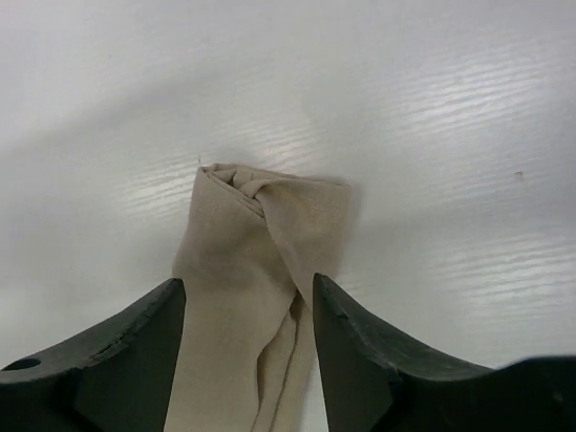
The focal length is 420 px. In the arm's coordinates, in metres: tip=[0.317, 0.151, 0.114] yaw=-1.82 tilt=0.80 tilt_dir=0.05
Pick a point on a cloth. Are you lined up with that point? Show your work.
Cloth: at (265, 230)
Going straight down, the gripper lands at: (289, 256)
Gap right in the image ~ -0.013 m
Gap up in the image ~ 0.013 m
Image right, in the arm's axes = (cos(yaw), sin(yaw)) = (cos(-1.82), sin(-1.82)) = (-0.247, -0.969)
Image up, in the arm's axes = (-sin(yaw), cos(yaw)) = (0.969, -0.247)
Move = gap right * image right + gap up * image up = -0.013 * (-0.247, -0.969) + 0.013 * (0.969, -0.247) = (0.016, 0.009) m
New position = tip + move = (0.317, 0.151) + (0.016, 0.009) = (0.333, 0.160) m
Distance to move = sqrt(0.016**2 + 0.009**2) = 0.018 m
Lined up (within 0.02 m)? 0.018 < 0.02, so yes
